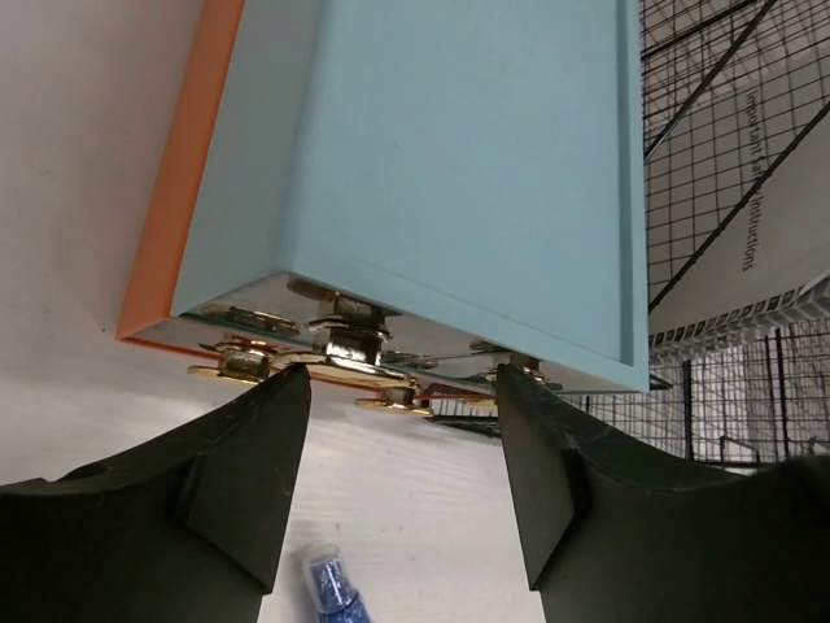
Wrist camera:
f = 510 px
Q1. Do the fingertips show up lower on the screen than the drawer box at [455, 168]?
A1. Yes

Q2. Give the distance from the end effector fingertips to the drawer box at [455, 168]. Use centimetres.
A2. About 6.1 centimetres

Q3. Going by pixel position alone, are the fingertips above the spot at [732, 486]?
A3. Yes

